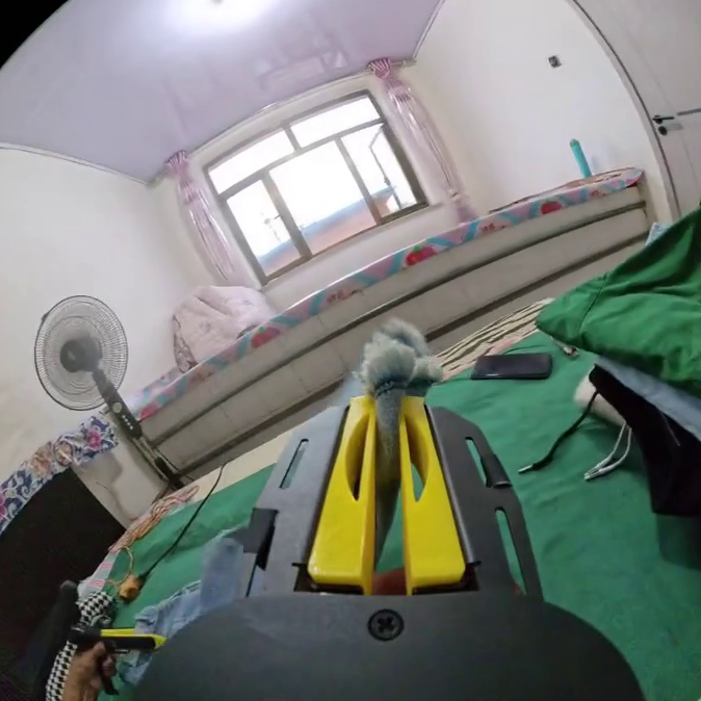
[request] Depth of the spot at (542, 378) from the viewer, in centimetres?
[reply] around 63.8 centimetres
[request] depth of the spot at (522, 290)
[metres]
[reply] around 1.647 metres
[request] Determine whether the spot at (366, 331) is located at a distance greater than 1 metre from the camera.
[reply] yes
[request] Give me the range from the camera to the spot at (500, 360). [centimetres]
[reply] around 78.7 centimetres
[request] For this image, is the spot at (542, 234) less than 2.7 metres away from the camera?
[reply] yes
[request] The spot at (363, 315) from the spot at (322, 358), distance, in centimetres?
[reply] around 34.6 centimetres
